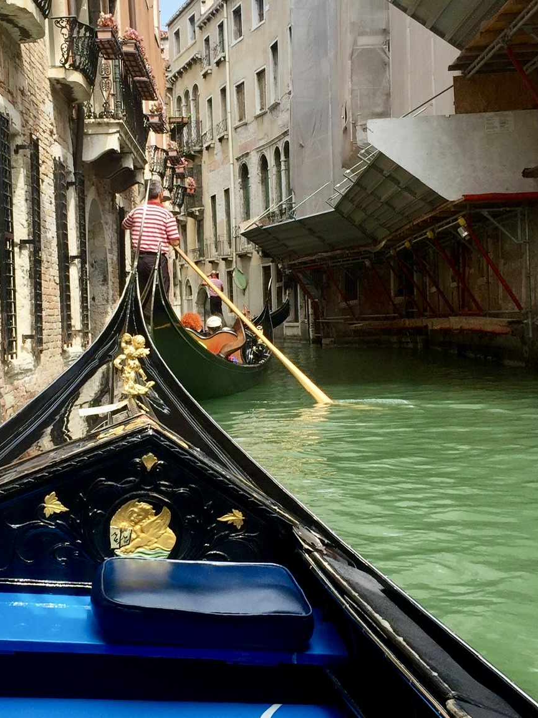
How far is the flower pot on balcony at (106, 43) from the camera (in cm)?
843.8
